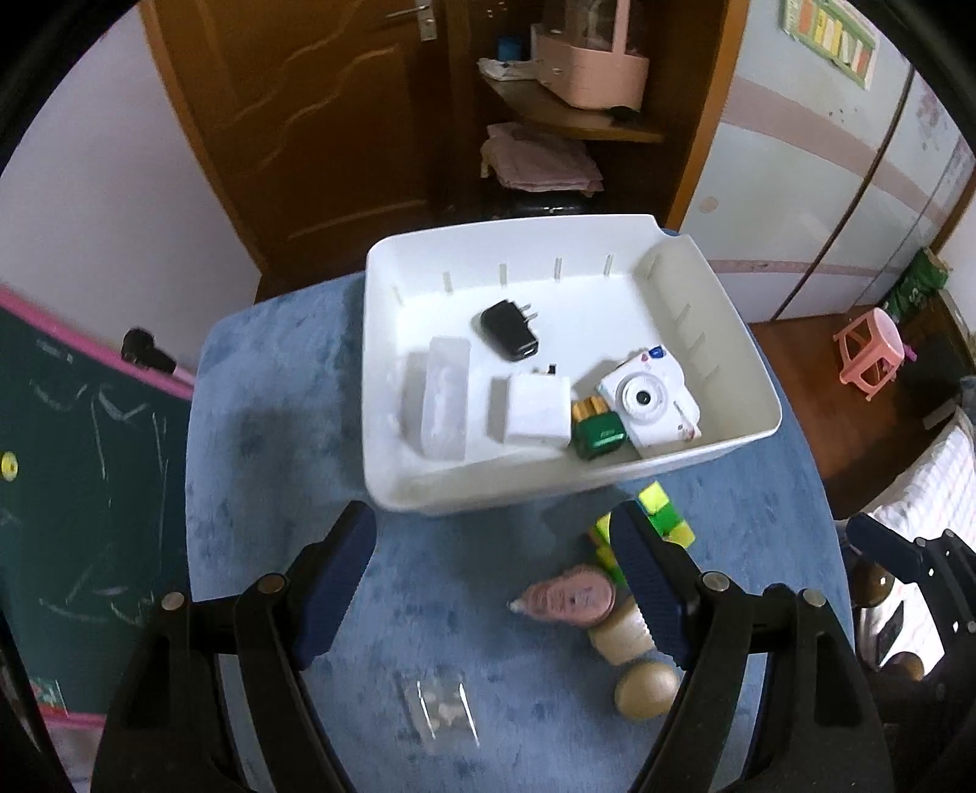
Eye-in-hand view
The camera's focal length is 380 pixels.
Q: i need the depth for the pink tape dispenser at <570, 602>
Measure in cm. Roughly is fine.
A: Around 24 centimetres
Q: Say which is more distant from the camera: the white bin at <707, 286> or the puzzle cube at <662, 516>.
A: The white bin
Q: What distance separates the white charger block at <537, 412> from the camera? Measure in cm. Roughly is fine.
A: Around 29 centimetres
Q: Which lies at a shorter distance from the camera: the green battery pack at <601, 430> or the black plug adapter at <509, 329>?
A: The green battery pack
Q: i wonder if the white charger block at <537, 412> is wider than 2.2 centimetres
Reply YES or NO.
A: YES
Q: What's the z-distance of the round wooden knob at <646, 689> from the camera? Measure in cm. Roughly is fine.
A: Around 21 centimetres
